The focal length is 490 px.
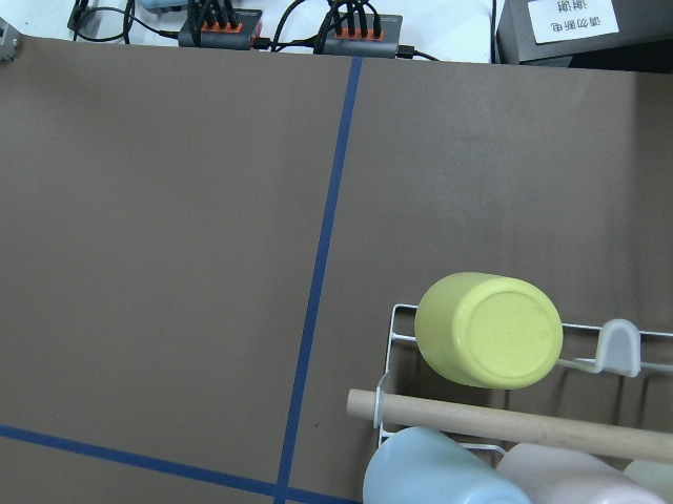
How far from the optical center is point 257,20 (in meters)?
0.592

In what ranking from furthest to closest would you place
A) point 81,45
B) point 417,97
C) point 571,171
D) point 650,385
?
point 81,45 > point 417,97 > point 571,171 > point 650,385

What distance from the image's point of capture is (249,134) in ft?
1.543

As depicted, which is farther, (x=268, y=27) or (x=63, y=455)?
(x=268, y=27)

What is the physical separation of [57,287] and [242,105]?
250 millimetres

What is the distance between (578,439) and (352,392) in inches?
4.14

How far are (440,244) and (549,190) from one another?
0.342 ft

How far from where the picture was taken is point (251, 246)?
447 mm

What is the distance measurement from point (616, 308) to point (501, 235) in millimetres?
107

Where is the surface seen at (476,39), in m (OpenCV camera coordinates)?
(0.163, -0.248, 0.569)

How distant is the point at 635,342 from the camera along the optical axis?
9.41 inches

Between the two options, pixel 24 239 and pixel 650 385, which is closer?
pixel 650 385

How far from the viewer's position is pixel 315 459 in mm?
400

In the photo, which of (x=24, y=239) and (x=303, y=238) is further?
(x=24, y=239)

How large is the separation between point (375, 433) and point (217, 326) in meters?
0.166

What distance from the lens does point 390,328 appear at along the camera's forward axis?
0.405 m

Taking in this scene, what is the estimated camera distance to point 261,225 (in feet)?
1.476

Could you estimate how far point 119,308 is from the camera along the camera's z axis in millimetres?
453

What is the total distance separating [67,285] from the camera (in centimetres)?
46.5

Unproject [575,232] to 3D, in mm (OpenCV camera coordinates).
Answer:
(200, -15, 409)

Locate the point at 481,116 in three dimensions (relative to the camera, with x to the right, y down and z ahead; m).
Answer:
(0.130, -0.122, 0.442)

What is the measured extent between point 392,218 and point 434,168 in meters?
0.060

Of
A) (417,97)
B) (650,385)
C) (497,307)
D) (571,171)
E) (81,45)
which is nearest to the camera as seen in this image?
(497,307)
